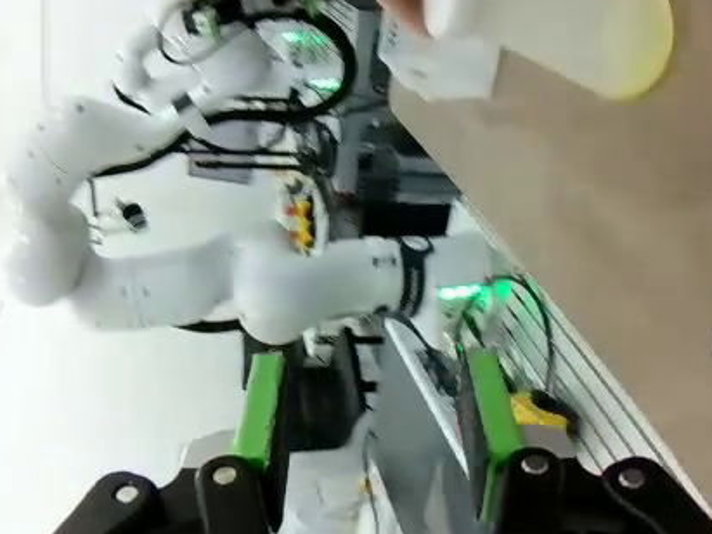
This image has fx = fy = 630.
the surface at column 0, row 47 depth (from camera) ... 387.7 centimeters
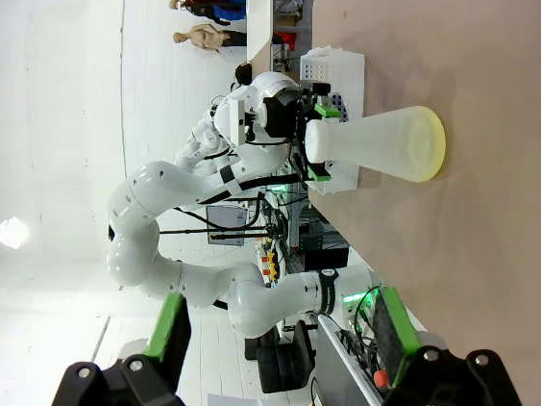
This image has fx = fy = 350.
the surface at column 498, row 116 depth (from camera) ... 30.8 centimeters
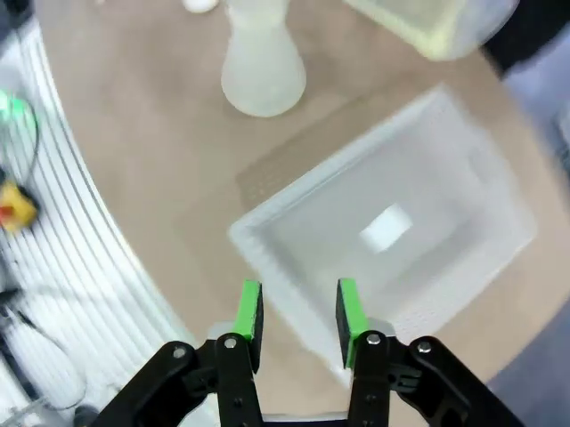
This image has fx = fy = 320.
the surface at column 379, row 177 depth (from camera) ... 38.7 centimeters
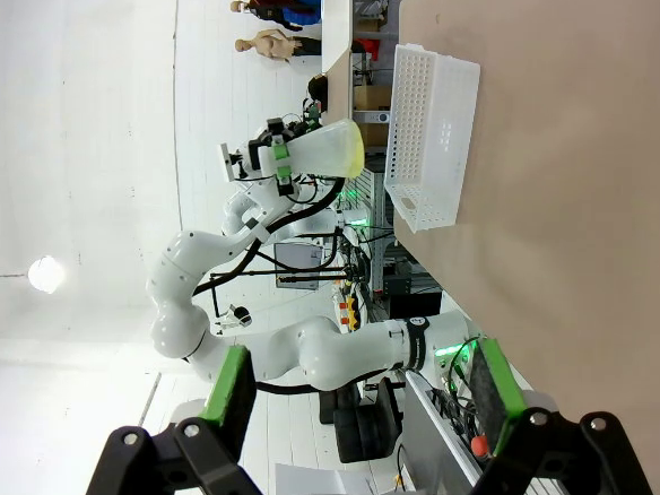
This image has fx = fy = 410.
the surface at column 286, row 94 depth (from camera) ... 444.1 centimeters
